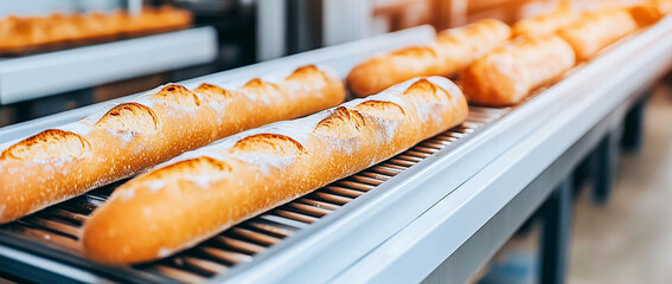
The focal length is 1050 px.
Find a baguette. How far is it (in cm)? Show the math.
Position in the image: (263, 169)
Opposite edges: (82, 240), (462, 95)
Size in pixels = √((462 - 82)² + (240 - 95)²) = 407 px
Actual size ≈ 35.0 cm
Distance from the camera = focal length × actual size / size in pixels = 1050 × 35.0 / 407 = 90.3 cm
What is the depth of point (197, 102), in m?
1.01
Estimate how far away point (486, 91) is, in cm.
115.4
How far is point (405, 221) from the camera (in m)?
0.90
